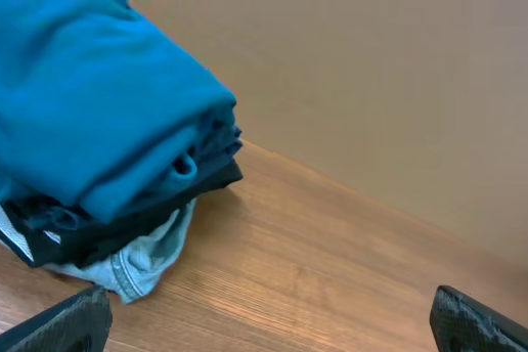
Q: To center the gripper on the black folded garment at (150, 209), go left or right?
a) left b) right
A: a
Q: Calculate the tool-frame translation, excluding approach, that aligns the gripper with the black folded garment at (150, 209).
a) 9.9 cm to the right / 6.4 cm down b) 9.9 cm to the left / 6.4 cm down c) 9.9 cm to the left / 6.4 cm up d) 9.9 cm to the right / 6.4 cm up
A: b
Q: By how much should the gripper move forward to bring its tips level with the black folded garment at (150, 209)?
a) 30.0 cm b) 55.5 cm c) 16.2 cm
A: c
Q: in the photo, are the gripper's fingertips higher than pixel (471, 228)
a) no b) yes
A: a
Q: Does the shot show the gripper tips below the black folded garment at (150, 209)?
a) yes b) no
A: a
